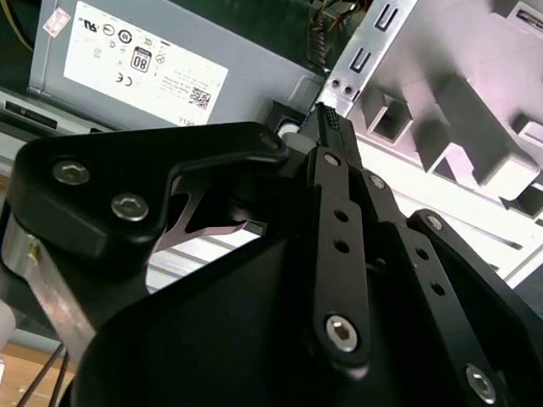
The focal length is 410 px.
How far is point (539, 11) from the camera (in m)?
0.330
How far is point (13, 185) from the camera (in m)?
0.074
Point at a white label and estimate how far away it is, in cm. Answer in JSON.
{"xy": [117, 58], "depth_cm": 20.8}
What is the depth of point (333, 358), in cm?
6.0
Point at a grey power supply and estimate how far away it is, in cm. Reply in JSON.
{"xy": [160, 35], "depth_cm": 20.1}
